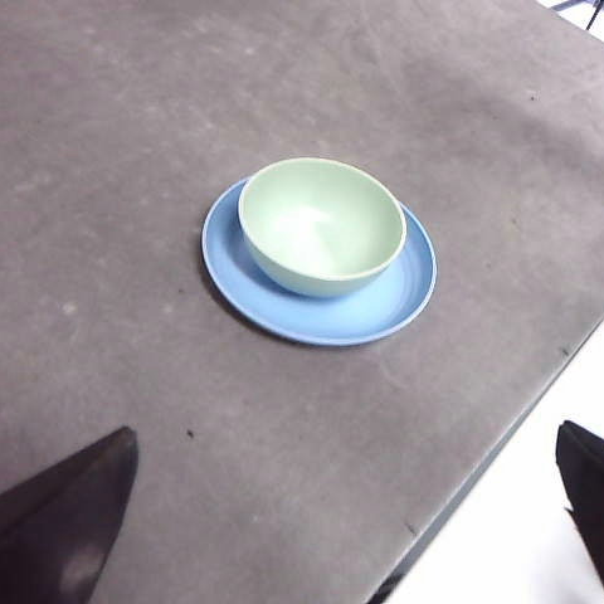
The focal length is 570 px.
Laterally, the blue plate @ (405, 296) lies away from the gripper tips by 47 mm to the right.
The green bowl @ (321, 225) lies roughly 407 mm from the fingertips.
